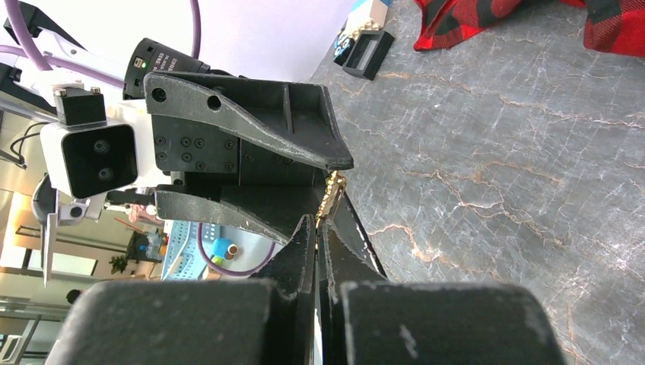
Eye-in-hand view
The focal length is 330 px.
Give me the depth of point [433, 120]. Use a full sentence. Point [433, 120] appears at a camera distance of 0.361 metres.
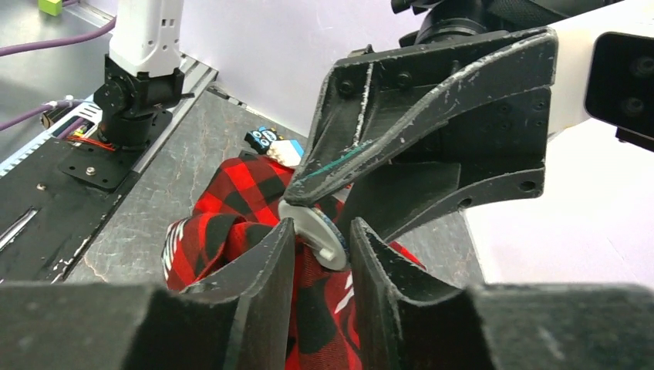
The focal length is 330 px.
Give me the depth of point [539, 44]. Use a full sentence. Point [539, 44] appears at a camera distance of 0.128 metres.
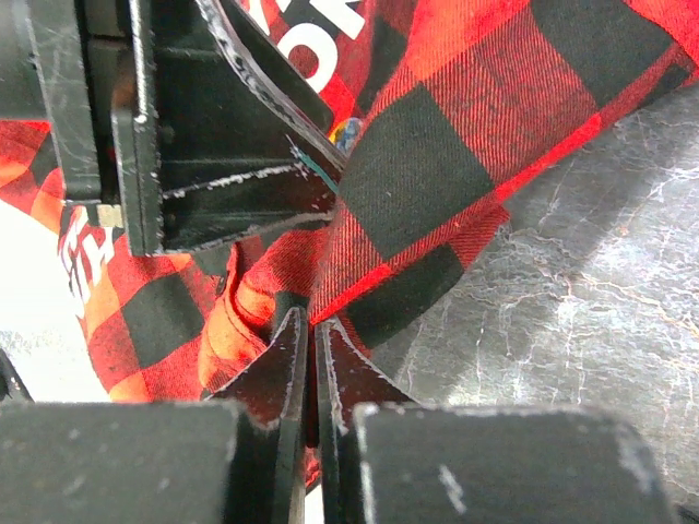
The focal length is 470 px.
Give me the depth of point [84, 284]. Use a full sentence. Point [84, 284] appears at a camera distance of 0.259 metres.
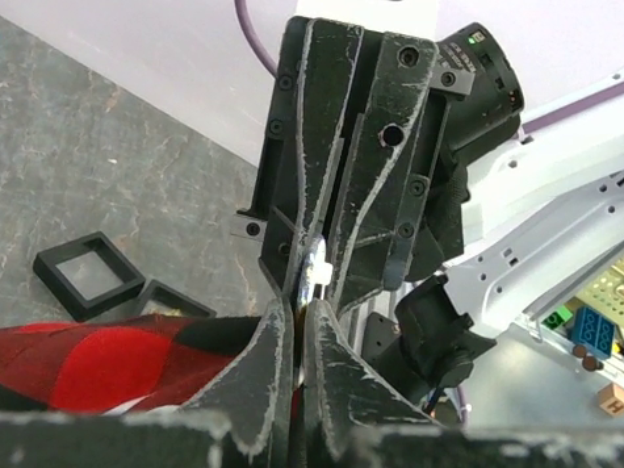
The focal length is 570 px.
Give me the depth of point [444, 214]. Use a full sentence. Point [444, 214] appears at a camera distance of 0.344 metres.
